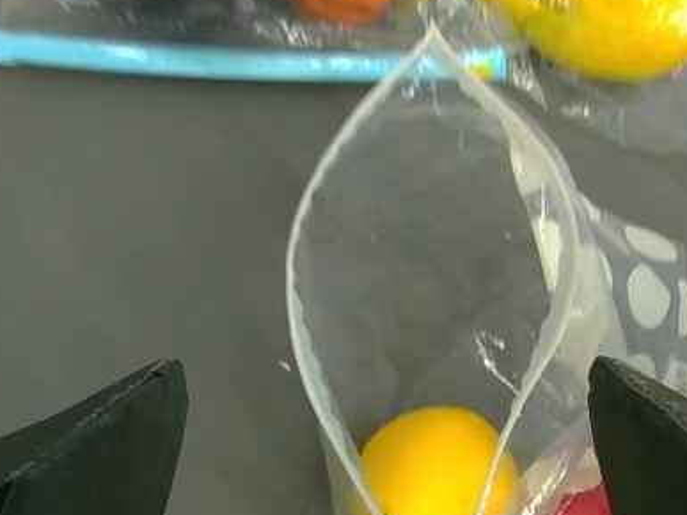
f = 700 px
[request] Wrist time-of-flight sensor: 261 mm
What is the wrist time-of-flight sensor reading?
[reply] The wrist time-of-flight sensor reads 261 mm.
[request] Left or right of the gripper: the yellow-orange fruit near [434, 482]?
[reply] right
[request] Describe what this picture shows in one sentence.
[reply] A gripper is above an open clear plastic bag with a round object inside, lying on a plain surface with other bagged items around it.
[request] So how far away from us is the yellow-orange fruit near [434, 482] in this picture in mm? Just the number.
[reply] 273
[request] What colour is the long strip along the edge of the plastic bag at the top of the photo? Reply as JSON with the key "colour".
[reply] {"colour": "light blue"}
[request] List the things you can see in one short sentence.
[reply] I can see clear plastic bags, some fruit-like objects, a grey surface and two dark gripper fingers.
